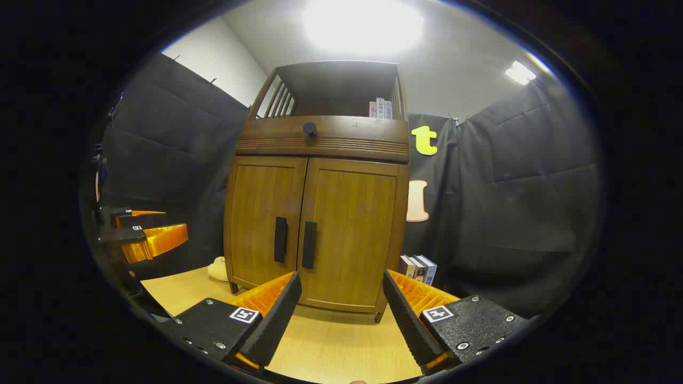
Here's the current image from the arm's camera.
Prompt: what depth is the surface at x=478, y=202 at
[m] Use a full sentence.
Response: The estimated depth of the surface at x=478, y=202 from the camera is 0.745 meters.

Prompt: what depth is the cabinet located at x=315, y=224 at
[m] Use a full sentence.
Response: The estimated depth of the cabinet located at x=315, y=224 from the camera is 0.427 meters.

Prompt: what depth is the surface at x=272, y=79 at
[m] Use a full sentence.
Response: The estimated depth of the surface at x=272, y=79 from the camera is 0.589 meters.

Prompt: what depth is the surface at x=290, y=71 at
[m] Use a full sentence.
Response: The estimated depth of the surface at x=290, y=71 from the camera is 0.623 meters.

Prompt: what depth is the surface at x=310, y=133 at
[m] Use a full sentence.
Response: The estimated depth of the surface at x=310, y=133 from the camera is 0.445 meters.

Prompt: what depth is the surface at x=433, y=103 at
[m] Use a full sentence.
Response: The estimated depth of the surface at x=433, y=103 from the camera is 1.182 meters.

